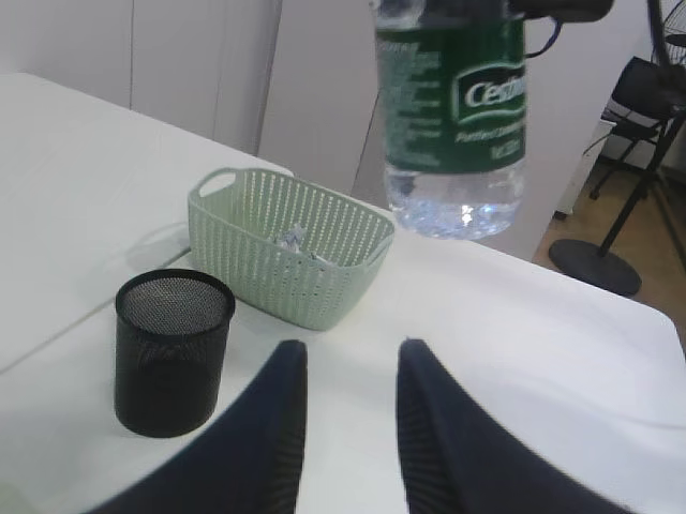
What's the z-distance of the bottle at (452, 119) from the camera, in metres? Around 0.200 m
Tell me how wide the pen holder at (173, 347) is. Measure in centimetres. Around 7.9 cm
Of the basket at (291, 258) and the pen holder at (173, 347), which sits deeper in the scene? The basket
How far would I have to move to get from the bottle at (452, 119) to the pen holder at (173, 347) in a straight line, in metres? Around 0.267 m
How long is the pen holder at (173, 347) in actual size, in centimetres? Around 13.1 cm
